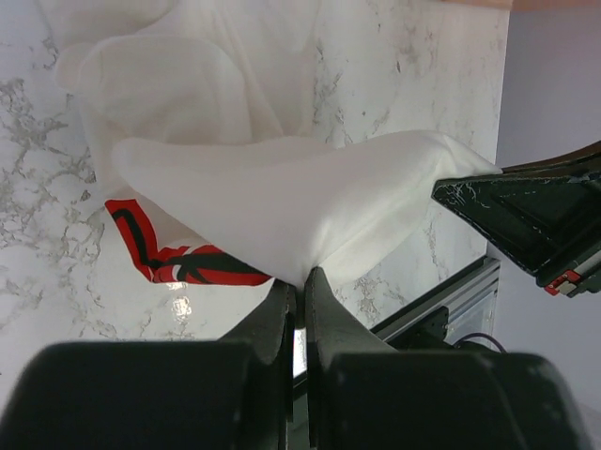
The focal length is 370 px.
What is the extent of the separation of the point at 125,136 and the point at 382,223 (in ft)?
0.68

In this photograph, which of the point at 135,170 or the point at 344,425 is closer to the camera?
the point at 344,425

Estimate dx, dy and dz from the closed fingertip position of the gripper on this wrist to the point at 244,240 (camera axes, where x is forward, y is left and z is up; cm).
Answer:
(0.4, 2.4, 1.3)

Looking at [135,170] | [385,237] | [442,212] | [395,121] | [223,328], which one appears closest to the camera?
[385,237]

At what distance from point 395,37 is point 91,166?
361 mm

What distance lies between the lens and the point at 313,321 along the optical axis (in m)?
0.09

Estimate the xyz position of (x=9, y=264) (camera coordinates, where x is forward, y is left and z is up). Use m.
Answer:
(0.256, 0.208, -0.027)

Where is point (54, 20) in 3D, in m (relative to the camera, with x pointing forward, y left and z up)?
(0.239, 0.165, 0.136)

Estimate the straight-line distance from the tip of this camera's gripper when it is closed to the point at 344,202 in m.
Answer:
0.03

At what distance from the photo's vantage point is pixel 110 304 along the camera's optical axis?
1.002 feet

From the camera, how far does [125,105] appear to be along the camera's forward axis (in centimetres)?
26.3

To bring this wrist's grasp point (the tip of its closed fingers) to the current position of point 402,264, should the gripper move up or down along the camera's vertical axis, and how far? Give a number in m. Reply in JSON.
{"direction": "down", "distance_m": 0.040}

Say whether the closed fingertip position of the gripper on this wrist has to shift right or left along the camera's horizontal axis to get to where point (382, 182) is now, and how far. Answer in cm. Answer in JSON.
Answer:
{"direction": "right", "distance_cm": 3.7}

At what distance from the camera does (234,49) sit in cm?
31.5

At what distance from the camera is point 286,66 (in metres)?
0.35

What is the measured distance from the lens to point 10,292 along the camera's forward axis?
260 mm

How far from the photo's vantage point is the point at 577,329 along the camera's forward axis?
0.70 meters

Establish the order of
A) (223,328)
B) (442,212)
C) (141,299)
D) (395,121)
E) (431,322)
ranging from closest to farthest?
(141,299) → (223,328) → (395,121) → (442,212) → (431,322)

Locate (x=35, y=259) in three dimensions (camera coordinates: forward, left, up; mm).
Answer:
(264, 196, -24)

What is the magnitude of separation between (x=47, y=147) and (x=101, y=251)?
0.09 m

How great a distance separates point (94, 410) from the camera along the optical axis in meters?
0.03

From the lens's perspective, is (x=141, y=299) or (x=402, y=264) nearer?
(x=141, y=299)

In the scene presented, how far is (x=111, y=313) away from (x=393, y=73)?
0.40 meters

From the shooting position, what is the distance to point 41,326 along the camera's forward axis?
27.7 cm

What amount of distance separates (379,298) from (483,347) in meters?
0.45

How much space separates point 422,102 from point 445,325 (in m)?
0.41

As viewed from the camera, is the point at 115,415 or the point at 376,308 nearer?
the point at 115,415
